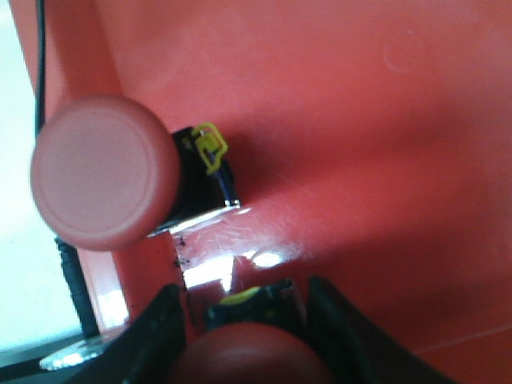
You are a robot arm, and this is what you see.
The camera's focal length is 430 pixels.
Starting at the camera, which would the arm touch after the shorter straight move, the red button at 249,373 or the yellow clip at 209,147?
The red button.
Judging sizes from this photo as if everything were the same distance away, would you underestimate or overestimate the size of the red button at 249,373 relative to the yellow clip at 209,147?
Overestimate.
